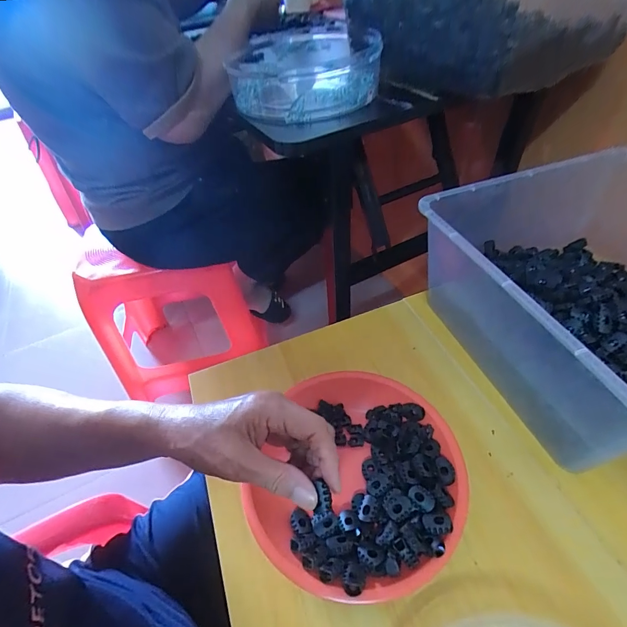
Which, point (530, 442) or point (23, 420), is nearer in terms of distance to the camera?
point (23, 420)

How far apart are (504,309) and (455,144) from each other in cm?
61.0

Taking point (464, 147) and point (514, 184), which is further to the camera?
point (464, 147)

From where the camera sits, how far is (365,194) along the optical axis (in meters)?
0.61

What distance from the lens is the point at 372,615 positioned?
27.9cm

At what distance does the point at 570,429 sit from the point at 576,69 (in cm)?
46.0

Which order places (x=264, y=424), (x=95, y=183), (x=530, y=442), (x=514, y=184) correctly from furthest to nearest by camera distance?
(x=95, y=183), (x=514, y=184), (x=530, y=442), (x=264, y=424)

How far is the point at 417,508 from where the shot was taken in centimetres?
29.9

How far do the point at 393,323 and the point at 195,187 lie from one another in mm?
406

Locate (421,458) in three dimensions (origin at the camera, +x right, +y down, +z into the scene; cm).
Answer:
(9.6, 12.9, 32.4)

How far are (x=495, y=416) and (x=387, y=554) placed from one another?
183 millimetres

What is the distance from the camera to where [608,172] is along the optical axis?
1.470ft

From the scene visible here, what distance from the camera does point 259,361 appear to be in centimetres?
46.5

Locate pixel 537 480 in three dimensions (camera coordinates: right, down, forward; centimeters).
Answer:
(20.4, 15.2, 33.1)

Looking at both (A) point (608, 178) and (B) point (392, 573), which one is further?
(A) point (608, 178)

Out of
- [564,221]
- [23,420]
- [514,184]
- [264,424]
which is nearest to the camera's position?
[264,424]

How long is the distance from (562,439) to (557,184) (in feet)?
1.00

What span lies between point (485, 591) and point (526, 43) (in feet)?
1.74

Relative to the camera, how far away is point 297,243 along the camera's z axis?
78.2cm

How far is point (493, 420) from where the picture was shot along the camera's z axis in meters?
0.37

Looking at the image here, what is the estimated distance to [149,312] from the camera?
1134 mm

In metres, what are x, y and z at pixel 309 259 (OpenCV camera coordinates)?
(-0.011, -0.158, 1.052)

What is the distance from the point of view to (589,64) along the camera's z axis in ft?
1.58
